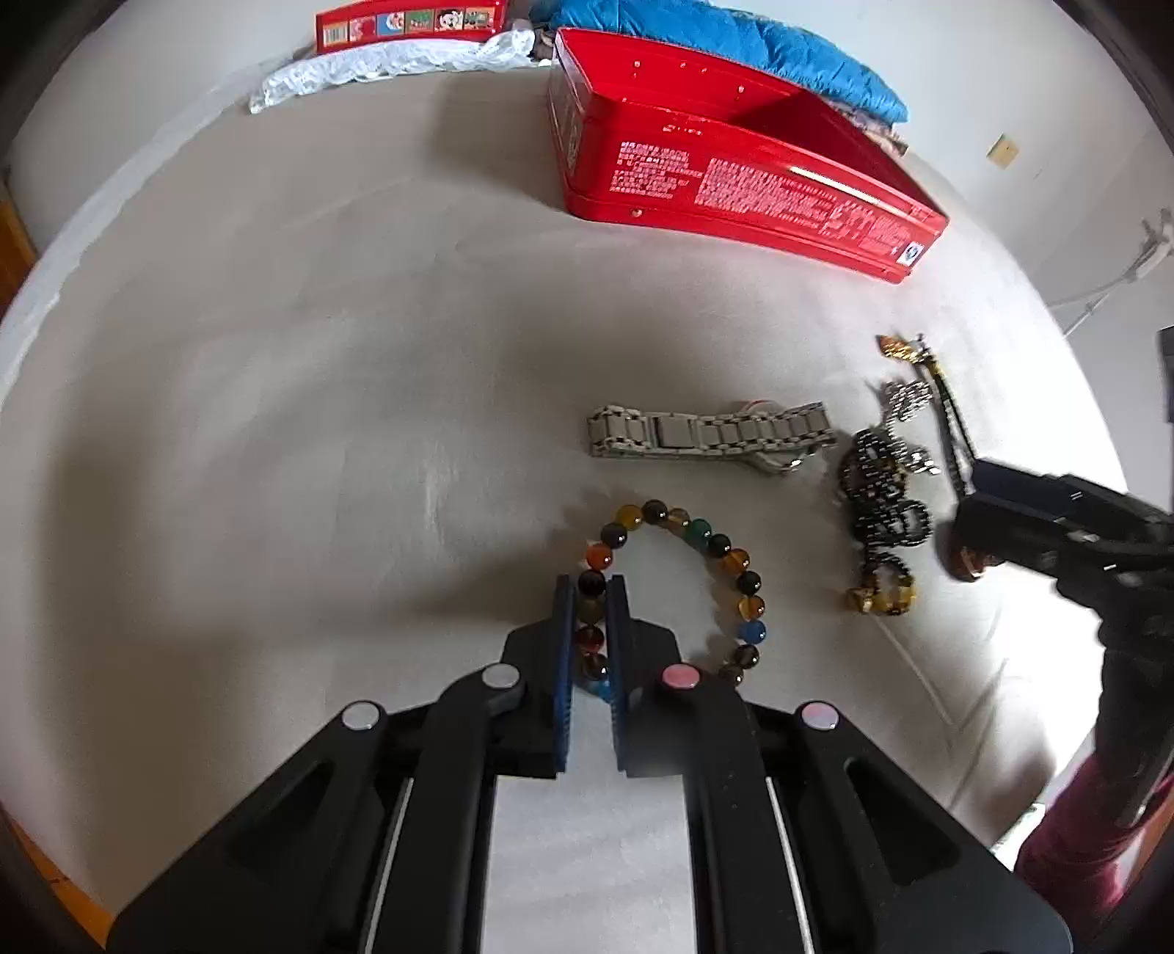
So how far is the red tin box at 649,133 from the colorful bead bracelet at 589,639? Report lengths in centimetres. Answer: 20.3 cm
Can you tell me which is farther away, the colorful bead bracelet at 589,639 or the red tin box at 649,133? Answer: The red tin box
